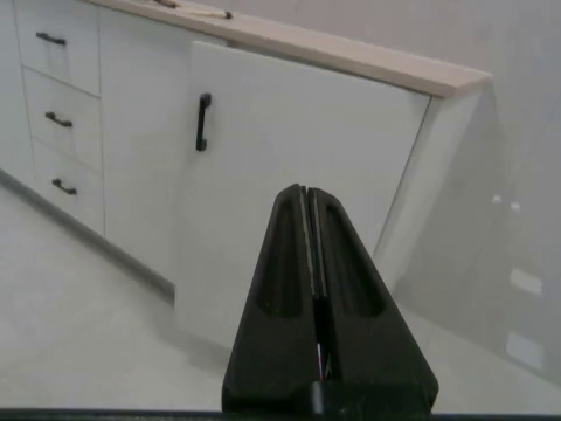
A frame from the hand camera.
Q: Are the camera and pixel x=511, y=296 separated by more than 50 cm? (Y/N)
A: Y
